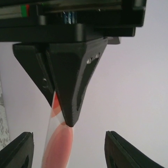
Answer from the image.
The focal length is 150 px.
From the current fingertip position, the card at (x=59, y=148) is reached by moving 0 in to the left, 1 in down and 1 in forward.
